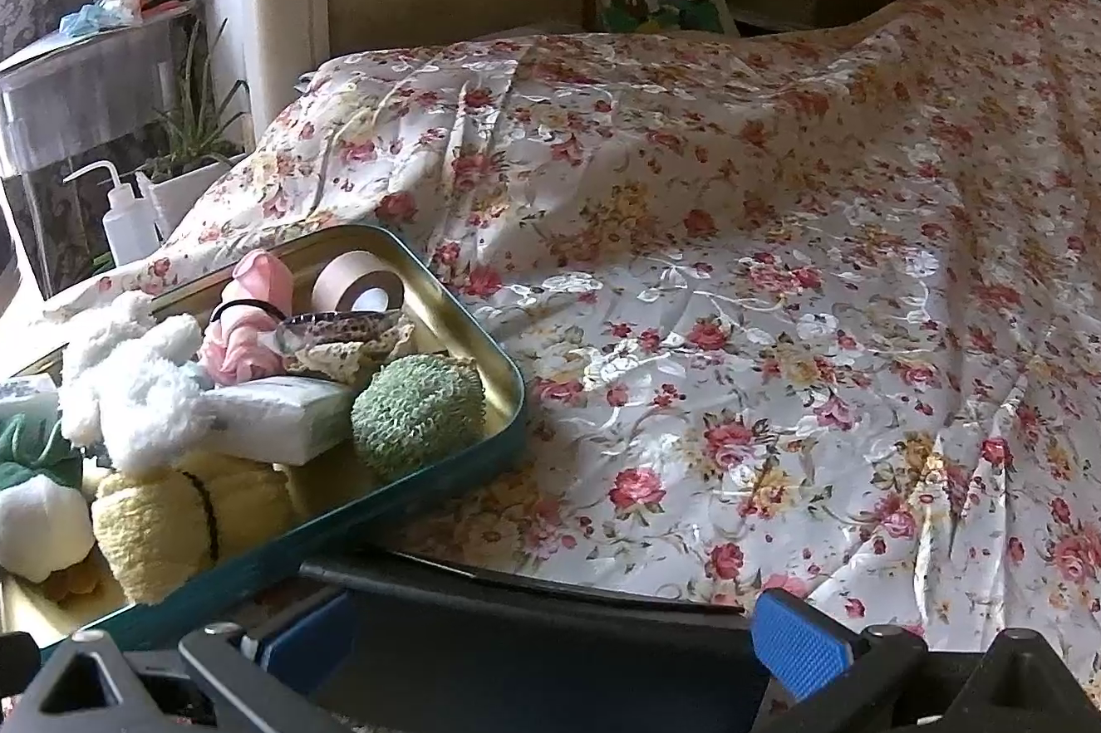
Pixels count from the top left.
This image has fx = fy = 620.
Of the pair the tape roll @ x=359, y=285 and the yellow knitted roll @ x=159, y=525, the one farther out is the tape roll.
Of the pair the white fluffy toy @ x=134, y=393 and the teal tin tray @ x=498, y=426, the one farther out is the teal tin tray.
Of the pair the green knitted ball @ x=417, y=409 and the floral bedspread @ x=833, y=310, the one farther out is the floral bedspread.
